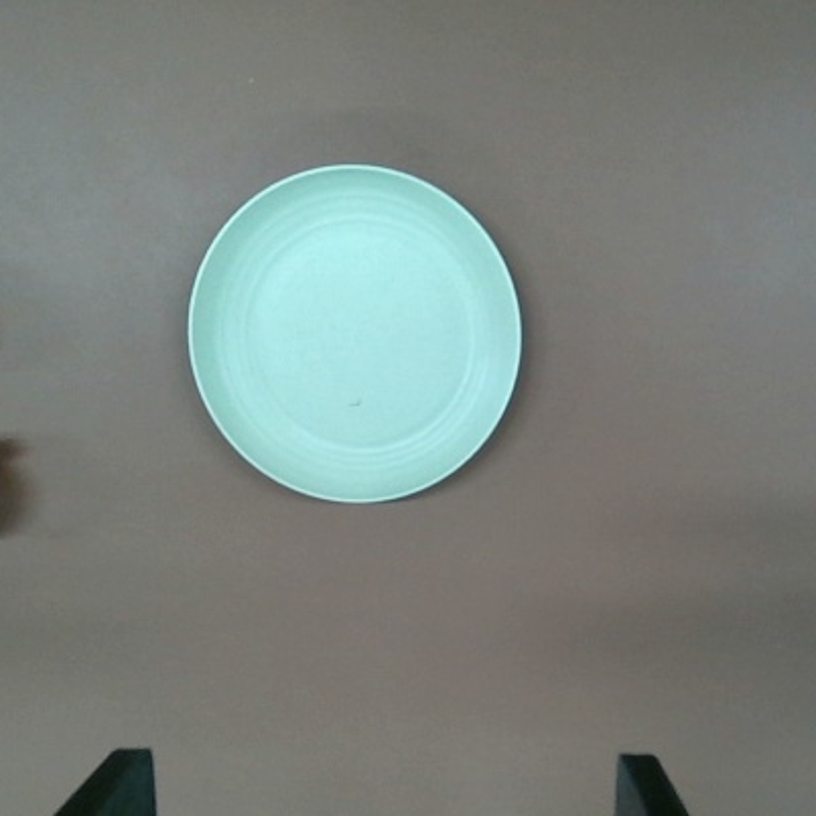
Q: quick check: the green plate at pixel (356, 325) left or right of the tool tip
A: left
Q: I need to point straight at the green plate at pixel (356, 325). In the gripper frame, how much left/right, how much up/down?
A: 0.048 metres to the left / 0.126 metres up
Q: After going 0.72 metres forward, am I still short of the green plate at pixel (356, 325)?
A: no
